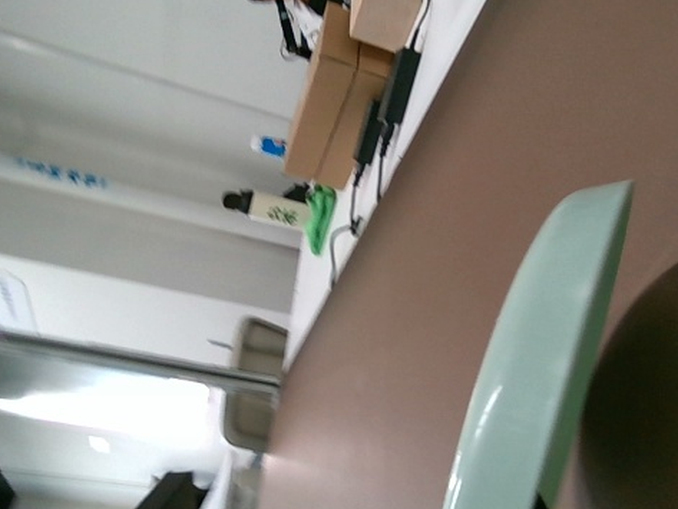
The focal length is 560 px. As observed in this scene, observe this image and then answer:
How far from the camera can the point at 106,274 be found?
2721mm

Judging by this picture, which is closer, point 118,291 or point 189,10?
point 189,10

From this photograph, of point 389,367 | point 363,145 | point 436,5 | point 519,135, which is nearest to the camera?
point 519,135

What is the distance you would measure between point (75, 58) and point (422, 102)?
8.132 feet

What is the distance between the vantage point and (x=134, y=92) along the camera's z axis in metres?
2.80

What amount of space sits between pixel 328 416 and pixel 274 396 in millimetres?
569

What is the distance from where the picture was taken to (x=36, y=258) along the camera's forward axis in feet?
8.81

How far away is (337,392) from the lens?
0.78 meters

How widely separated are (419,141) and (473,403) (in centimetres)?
56.7

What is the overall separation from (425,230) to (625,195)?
40.8cm

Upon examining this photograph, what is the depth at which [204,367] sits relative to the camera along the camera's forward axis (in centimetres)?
133.9

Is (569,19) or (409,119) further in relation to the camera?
(409,119)

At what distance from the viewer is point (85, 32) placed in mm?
2635

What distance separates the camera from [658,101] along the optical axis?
0.902ft

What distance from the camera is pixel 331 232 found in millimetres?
1170

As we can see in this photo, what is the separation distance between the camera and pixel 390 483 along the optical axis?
50.2cm

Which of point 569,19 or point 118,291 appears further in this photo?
point 118,291

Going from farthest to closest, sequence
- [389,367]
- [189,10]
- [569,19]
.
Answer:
1. [189,10]
2. [389,367]
3. [569,19]

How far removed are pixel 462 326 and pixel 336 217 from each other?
74.5 cm

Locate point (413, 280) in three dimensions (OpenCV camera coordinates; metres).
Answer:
(0.079, 0.027, 0.579)

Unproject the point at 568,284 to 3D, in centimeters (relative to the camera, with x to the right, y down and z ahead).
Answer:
(6.7, 0.9, 15.8)

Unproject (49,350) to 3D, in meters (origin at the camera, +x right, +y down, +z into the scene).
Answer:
(-0.646, 0.217, 1.286)

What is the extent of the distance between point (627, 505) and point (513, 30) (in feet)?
1.29
